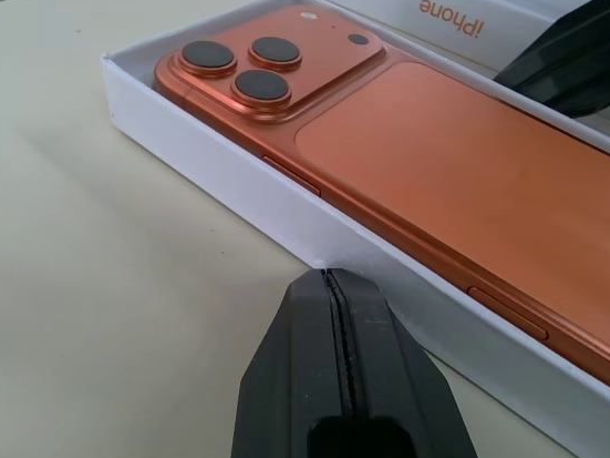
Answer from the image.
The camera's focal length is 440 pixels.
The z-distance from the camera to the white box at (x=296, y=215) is 10cm.
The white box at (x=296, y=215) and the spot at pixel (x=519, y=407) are 6cm apart.
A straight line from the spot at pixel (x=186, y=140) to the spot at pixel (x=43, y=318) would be 5cm long.
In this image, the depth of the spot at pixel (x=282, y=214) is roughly 10cm.
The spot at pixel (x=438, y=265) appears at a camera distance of 9cm.
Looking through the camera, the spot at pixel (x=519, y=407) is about 9cm away.
